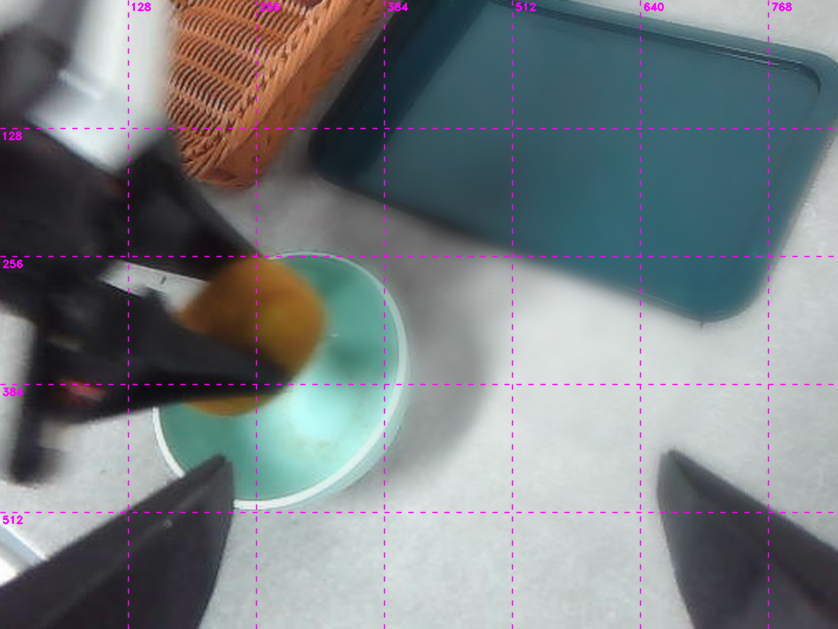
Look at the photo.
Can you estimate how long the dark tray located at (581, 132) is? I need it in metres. Around 0.269 m.
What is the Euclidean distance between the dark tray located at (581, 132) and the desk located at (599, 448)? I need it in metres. Around 0.177 m.
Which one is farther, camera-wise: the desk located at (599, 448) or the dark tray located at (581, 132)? The dark tray.
